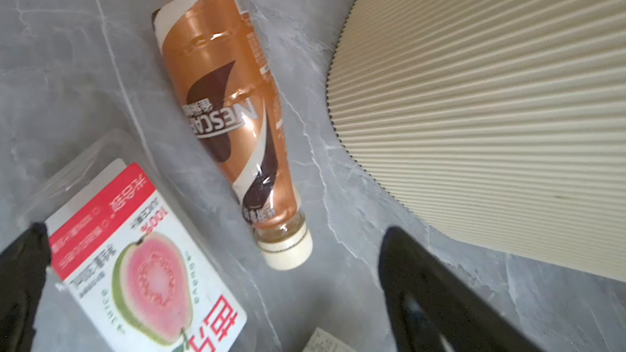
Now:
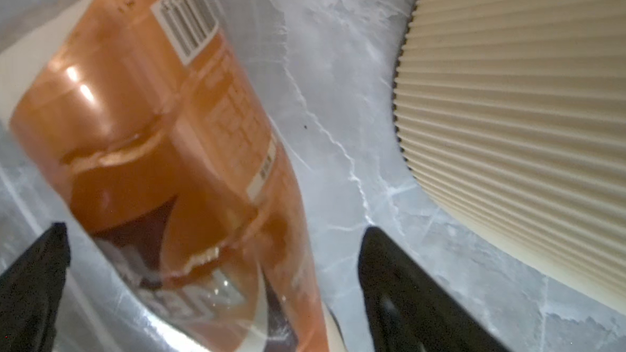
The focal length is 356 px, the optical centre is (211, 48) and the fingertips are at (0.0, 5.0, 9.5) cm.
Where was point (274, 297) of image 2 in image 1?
[269, 126]
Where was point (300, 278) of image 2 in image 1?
[279, 127]
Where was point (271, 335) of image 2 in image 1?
[267, 148]
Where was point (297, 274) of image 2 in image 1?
[278, 123]
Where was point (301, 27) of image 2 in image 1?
[276, 46]
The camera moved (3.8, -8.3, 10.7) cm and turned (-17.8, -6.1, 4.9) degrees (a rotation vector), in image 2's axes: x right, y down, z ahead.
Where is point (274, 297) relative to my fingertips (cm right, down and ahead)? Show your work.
In image 1: (269, 126)
Lens distortion: small
With the camera's turn undone = (269, 126) rotated by (17.8, 6.1, -4.9) degrees = (309, 8)
Disparity in y = 8 - 297 = -289 px
Pixels from centre = 8 - 48 = -40 px
Depth = (focal length * move down - pixels from centre * move ahead) / disparity = (356 * (-8.3) - (-40) * 10.7) / (-289) = (-2954.8 - (-428)) / (-289) = -2526.8 / (-289) = 8.7 cm
Right of the camera: about 1.5 cm
Down from the camera: about 5.7 cm
From the fingertips = (right, down, depth) - fingertips = (1.5, 5.7, 8.7) - (0.0, 5.0, 9.5) = (1.5, 0.7, -0.8) cm
Between the fingers? yes
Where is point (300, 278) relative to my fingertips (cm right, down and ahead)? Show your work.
In image 1: (279, 127)
Lens distortion: small
With the camera's turn undone = (279, 127) rotated by (17.8, 6.1, -4.9) degrees = (320, 8)
Disparity in y = 8 - 278 = -270 px
Pixels from centre = 8 - 48 = -40 px
Depth = (focal length * move down - pixels from centre * move ahead) / disparity = (356 * (-8.3) - (-40) * 10.7) / (-270) = (-2954.8 - (-428)) / (-270) = -2526.8 / (-270) = 9.4 cm
Right of the camera: about 2.3 cm
Down from the camera: about 5.6 cm
From the fingertips = (right, down, depth) - fingertips = (2.3, 5.6, 9.4) - (0.0, 5.0, 9.5) = (2.3, 0.6, -0.1) cm
Between the fingers? maybe
